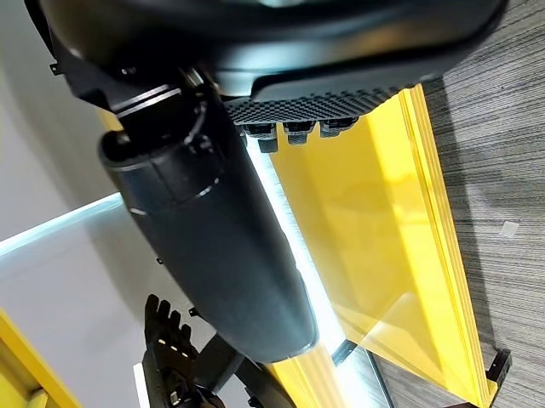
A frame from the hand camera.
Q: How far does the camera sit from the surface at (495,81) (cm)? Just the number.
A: 49.7
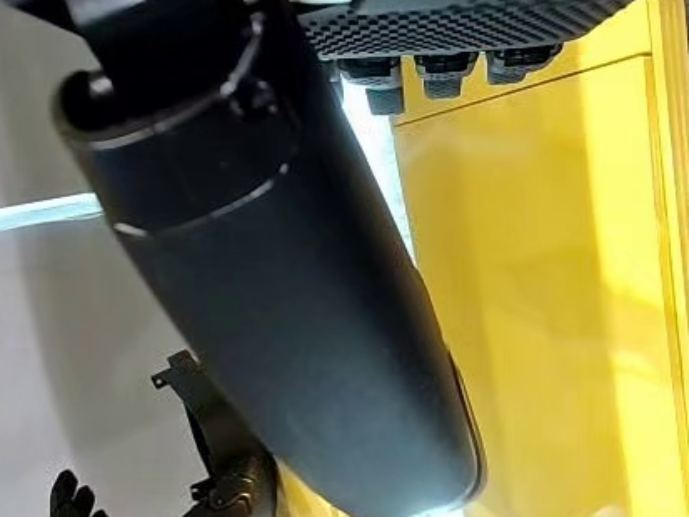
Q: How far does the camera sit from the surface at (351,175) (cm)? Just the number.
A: 6.8
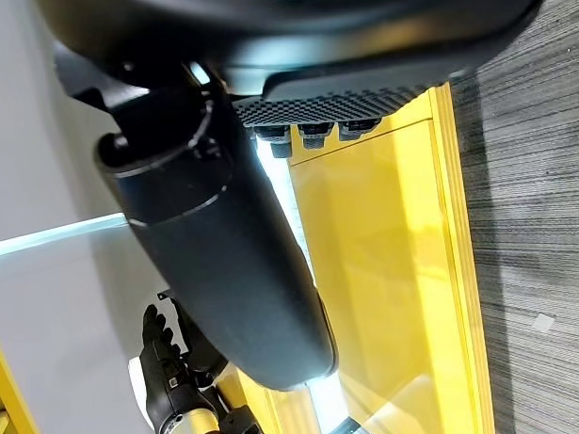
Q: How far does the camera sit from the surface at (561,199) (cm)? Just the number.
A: 52.4
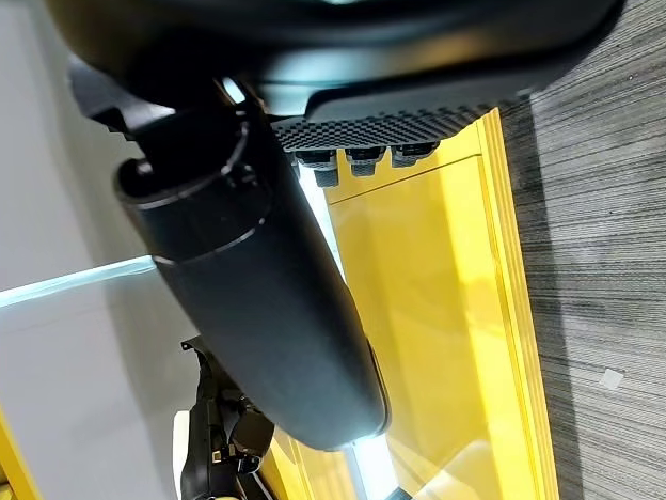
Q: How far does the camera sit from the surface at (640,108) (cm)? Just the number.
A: 47.8
